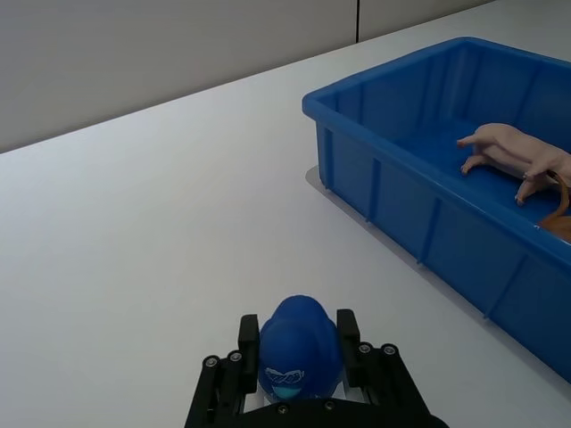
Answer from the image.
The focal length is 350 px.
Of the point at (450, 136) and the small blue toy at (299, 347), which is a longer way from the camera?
The point at (450, 136)
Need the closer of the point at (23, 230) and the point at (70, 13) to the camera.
The point at (23, 230)
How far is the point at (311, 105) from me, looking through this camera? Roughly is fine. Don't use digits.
Two hundred thirty millimetres
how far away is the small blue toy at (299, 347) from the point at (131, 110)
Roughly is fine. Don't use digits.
Three hundred sixty-five millimetres
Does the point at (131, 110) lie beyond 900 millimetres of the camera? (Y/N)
N
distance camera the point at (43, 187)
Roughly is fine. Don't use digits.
Three hundred five millimetres
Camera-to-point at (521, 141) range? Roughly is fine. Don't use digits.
Two hundred fifty millimetres
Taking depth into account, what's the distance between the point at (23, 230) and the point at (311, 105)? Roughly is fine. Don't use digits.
Two hundred thirty-seven millimetres
